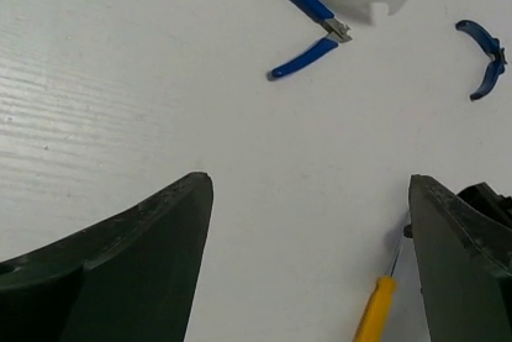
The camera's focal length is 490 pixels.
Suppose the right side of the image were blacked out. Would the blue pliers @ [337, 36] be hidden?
yes

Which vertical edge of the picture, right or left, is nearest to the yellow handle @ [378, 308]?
right

